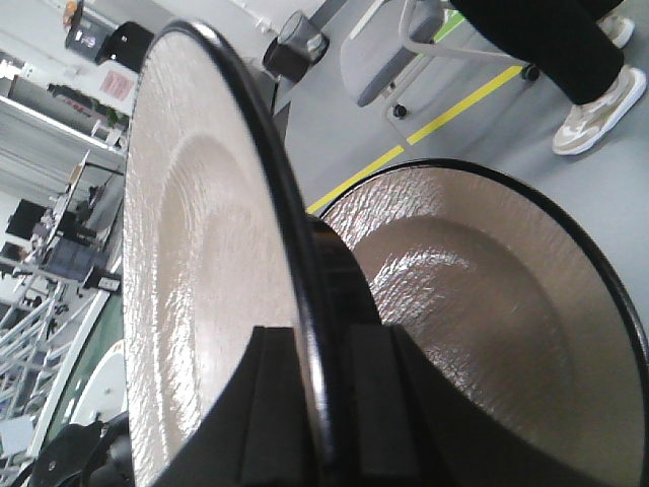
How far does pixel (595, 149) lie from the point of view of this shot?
Depth: 51.7 inches.

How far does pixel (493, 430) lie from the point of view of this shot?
Depth: 2.9 inches.

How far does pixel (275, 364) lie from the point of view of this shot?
Depth: 3.7 inches.

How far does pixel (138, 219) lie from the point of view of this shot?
Depth: 9.8 inches.

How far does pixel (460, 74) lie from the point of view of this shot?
Depth: 78.4 inches.

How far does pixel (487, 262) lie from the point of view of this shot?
Depth: 8.8 inches.

